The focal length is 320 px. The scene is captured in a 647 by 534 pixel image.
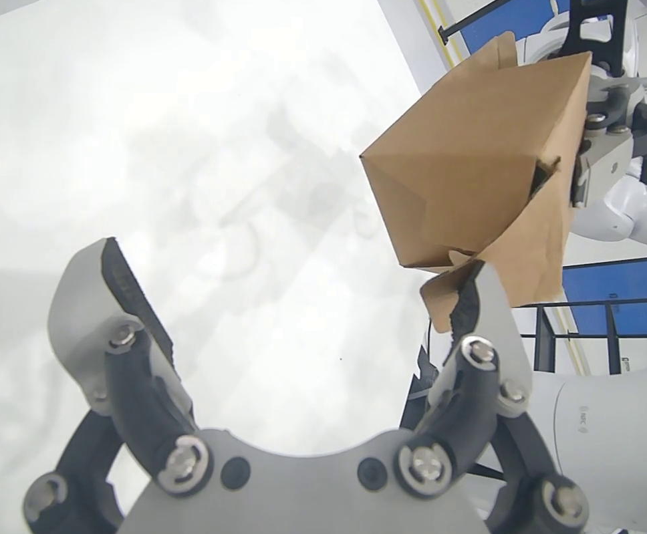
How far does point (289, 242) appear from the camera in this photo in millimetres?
344

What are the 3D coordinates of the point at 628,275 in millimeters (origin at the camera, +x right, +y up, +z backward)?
(2951, -82, -3061)

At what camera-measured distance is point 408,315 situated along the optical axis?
0.525 m

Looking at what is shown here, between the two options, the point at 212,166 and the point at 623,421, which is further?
the point at 623,421

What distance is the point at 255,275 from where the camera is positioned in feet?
1.010

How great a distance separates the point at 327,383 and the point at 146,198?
269 millimetres

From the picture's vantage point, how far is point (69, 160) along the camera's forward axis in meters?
0.199

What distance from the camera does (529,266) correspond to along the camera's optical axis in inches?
5.31

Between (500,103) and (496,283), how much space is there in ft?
0.256

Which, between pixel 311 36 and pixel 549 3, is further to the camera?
pixel 549 3

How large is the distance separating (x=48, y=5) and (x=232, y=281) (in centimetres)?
24.8

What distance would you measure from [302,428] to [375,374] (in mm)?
142

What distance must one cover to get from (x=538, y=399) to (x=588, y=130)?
514mm

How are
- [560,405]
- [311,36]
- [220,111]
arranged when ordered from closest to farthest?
1. [220,111]
2. [311,36]
3. [560,405]

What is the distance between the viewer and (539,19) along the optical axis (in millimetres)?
2239

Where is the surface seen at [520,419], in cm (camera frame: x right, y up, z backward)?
(5.0, -3.8, -8.3)

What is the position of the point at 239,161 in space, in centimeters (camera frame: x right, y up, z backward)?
(-8.2, 10.4, -30.6)

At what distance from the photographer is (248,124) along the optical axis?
31.7 centimetres

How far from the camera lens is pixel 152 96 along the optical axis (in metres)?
0.245

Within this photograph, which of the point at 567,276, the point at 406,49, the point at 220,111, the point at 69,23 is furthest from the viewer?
the point at 567,276

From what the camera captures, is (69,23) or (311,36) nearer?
(69,23)

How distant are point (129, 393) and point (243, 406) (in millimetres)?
241

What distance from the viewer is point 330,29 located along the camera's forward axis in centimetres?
44.2
